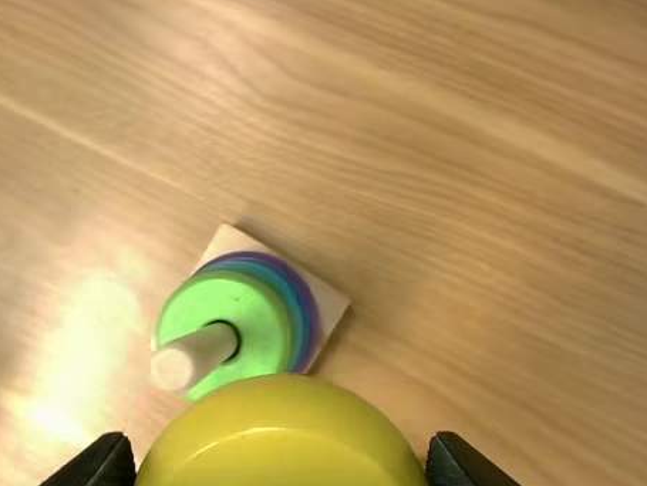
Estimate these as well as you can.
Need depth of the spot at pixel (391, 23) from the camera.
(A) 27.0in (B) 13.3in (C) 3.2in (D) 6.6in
B

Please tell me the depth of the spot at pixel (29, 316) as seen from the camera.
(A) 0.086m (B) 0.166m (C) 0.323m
C

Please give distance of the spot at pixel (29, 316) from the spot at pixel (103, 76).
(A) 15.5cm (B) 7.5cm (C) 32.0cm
A

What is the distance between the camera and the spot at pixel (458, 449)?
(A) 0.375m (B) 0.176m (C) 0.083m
C

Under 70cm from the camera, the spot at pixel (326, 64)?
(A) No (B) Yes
B

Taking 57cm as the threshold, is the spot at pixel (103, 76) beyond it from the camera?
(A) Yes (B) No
B

